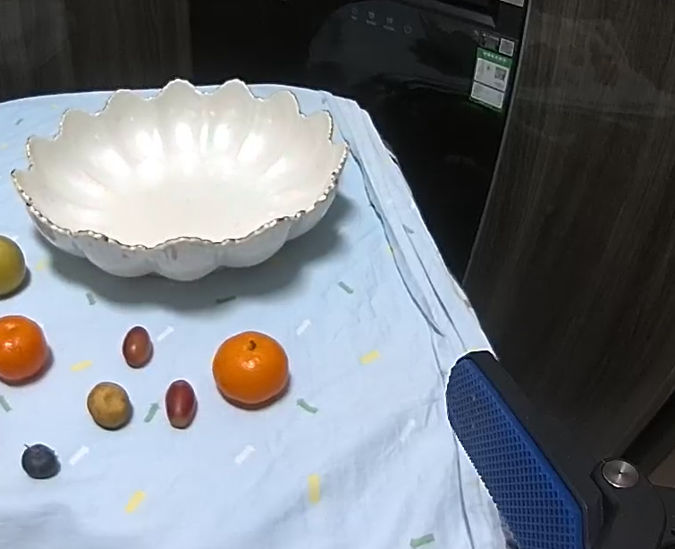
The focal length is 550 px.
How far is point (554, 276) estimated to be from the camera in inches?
26.02

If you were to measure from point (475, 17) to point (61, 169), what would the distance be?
472mm

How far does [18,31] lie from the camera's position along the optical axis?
0.68 m

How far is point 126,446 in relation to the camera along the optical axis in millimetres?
300

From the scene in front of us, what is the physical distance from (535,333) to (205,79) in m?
0.71

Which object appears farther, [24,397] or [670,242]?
[670,242]

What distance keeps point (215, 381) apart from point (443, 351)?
0.505ft

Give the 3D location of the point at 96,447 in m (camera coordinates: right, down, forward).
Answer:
(-0.137, 0.108, 0.295)

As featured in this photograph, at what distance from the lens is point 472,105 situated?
626 millimetres

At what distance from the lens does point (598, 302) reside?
24.83 inches

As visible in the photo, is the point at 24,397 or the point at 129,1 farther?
the point at 129,1

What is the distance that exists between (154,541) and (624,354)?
0.60 metres

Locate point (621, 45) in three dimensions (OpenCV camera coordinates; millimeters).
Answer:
(299, -210, 469)

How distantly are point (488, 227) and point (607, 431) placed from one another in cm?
34.8

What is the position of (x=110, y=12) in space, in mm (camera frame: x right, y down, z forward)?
(-372, -437, 791)

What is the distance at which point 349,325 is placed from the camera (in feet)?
1.30

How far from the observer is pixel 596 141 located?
0.54m

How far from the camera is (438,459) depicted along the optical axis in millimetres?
309

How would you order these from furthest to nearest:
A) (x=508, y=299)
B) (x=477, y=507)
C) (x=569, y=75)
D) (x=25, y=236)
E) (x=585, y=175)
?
1. (x=508, y=299)
2. (x=585, y=175)
3. (x=569, y=75)
4. (x=25, y=236)
5. (x=477, y=507)

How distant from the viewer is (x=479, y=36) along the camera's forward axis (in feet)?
1.87

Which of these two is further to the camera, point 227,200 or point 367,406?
point 227,200

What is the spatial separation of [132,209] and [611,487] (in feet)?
1.54

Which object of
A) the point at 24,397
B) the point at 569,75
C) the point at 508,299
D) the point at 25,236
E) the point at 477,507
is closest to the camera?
the point at 477,507
